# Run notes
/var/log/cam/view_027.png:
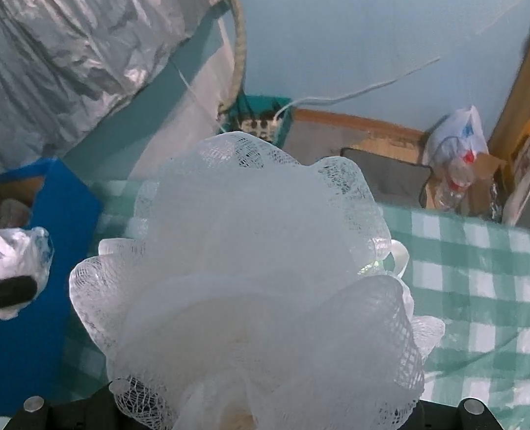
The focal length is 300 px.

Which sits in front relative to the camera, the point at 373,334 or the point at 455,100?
The point at 373,334.
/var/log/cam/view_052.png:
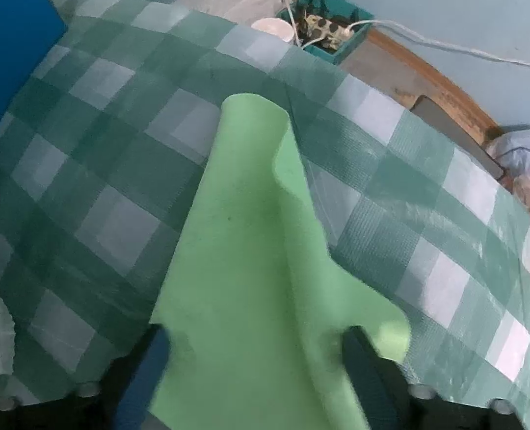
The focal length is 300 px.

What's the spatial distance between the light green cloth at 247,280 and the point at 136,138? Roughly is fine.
About 3 inches.
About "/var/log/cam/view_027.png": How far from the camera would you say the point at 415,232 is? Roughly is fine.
About 12 inches.
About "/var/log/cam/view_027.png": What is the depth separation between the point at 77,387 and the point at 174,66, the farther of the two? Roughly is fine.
About 25 inches.
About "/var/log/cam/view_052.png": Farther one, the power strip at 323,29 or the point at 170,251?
The power strip at 323,29.
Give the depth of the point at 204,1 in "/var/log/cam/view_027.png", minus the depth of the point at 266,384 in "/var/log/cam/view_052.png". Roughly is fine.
29 inches.
